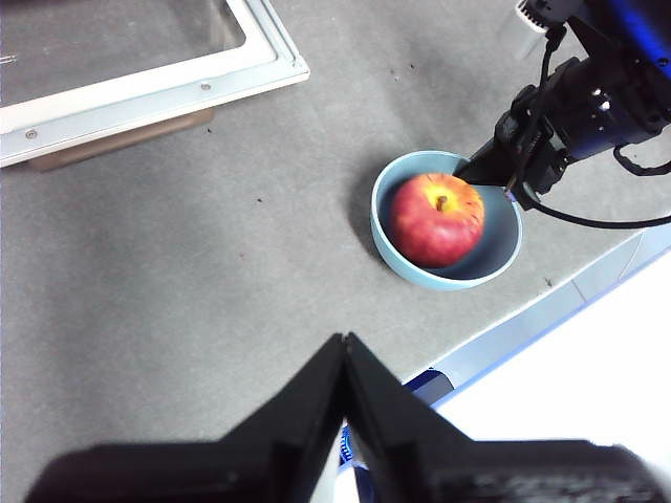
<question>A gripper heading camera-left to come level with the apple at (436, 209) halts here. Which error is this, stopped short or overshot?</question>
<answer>overshot</answer>
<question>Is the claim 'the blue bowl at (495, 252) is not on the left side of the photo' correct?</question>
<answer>yes</answer>
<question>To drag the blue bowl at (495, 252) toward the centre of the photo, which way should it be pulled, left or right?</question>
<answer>left</answer>
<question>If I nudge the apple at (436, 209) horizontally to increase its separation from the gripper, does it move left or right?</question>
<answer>right</answer>
